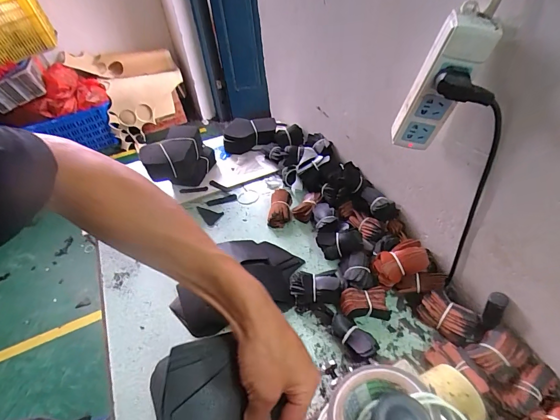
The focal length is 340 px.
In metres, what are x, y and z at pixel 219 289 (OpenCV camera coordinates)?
(-0.053, 0.070, 0.298)

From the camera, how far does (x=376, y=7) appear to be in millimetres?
717

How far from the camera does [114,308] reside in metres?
0.575

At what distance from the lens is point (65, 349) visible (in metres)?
1.333

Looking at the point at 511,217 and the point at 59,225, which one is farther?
the point at 59,225

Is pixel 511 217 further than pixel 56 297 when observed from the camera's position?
No

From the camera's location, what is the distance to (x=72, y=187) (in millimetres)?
293

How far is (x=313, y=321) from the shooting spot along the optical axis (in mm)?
548

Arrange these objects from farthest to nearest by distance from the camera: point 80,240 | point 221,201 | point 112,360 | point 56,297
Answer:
point 80,240, point 56,297, point 221,201, point 112,360

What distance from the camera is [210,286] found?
0.301m

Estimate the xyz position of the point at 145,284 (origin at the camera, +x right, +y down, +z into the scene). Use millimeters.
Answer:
(-243, 135, 609)

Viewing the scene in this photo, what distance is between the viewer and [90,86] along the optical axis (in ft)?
6.263

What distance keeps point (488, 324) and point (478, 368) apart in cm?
7.2

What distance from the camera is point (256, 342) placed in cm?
28.2

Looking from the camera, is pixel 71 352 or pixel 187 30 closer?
pixel 71 352

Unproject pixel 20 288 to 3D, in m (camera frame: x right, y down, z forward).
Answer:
(-1.180, 0.356, 1.534)

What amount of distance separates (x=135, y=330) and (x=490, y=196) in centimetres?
56.2

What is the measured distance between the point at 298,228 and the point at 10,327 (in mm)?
1422

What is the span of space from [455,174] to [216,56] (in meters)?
1.759

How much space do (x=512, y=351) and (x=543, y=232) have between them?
0.181 m

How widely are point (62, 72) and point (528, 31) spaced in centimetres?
220.8

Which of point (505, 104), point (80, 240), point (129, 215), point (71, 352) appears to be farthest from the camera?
point (80, 240)

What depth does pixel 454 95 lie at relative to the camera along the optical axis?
0.372m
